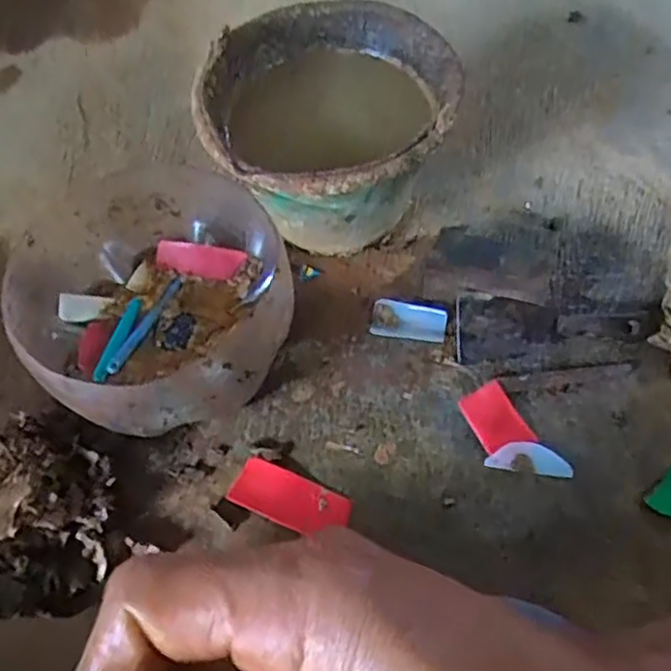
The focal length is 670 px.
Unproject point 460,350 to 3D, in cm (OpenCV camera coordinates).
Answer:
(12.4, 1.5, 66.3)

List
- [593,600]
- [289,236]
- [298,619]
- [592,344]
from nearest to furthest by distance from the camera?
[298,619] < [593,600] < [592,344] < [289,236]

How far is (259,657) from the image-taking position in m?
0.148

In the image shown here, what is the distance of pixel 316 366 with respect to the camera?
67.0cm

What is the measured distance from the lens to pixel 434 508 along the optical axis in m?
0.588

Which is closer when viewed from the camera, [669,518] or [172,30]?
[669,518]

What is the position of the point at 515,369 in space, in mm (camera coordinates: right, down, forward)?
(176, 33, 652)

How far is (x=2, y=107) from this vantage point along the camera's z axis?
0.909 meters

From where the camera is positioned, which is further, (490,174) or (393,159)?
(490,174)

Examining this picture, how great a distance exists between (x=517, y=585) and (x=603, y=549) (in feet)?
0.260

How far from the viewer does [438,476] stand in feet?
1.967

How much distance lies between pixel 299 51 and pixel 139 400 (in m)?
0.426

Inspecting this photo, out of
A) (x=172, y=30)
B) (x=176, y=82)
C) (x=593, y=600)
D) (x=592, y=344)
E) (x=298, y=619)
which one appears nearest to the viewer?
(x=298, y=619)

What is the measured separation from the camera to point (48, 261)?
2.166 ft

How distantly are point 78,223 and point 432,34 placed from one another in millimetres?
405

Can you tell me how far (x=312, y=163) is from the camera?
2.550 ft

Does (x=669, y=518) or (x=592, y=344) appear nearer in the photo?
(x=669, y=518)

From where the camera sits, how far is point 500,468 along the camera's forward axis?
602 mm

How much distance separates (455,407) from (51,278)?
41.3cm

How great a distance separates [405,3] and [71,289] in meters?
0.627

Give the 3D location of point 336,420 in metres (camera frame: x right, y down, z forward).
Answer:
(0.001, 0.081, 0.636)

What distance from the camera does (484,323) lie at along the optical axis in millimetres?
661

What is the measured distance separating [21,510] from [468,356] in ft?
1.380
